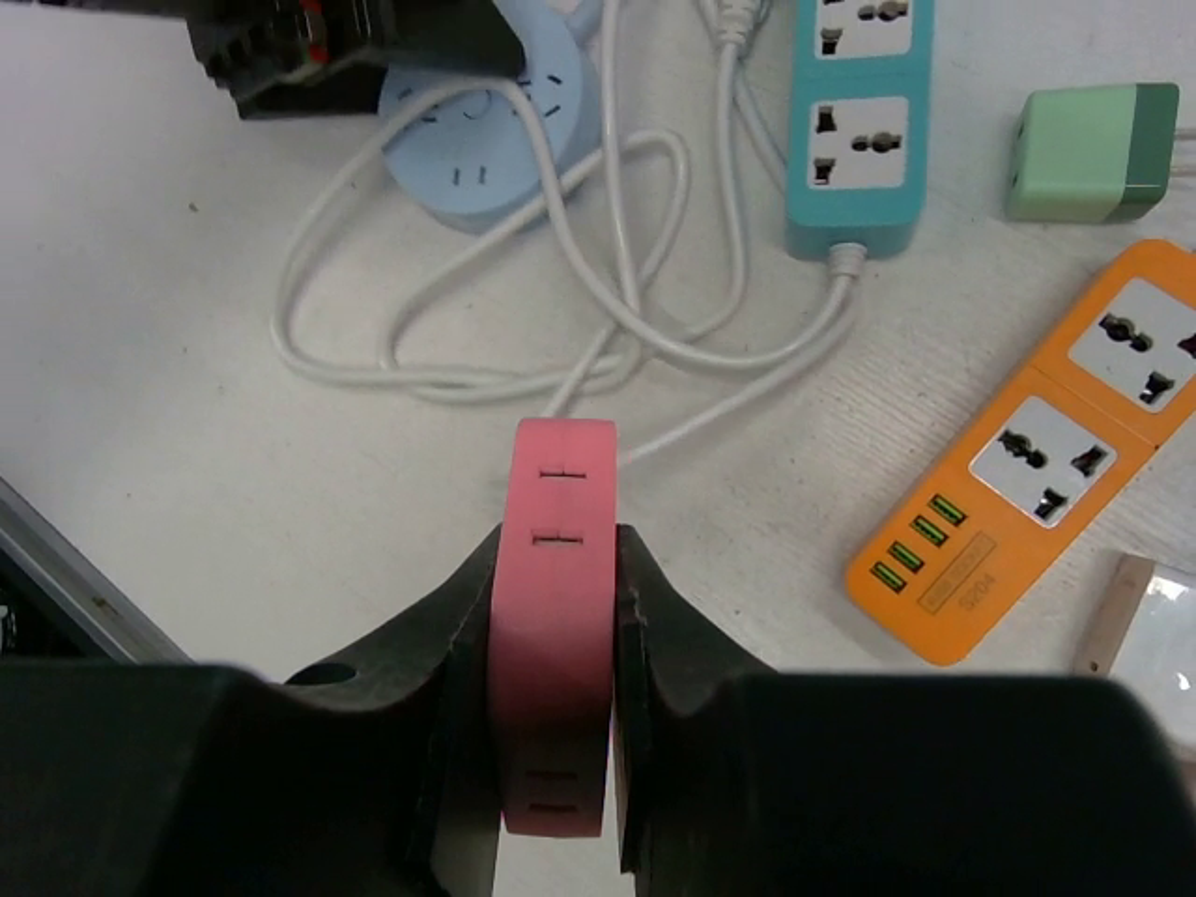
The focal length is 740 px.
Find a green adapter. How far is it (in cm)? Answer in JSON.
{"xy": [1094, 148], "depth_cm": 24.9}
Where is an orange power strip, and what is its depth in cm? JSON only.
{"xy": [1103, 393], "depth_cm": 24.2}
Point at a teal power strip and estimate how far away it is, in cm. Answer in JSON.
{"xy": [862, 55], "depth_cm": 26.6}
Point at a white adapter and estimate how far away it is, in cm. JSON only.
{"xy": [1140, 643], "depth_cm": 23.9}
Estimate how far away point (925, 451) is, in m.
0.287
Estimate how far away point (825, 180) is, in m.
0.268
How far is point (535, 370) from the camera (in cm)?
34.0
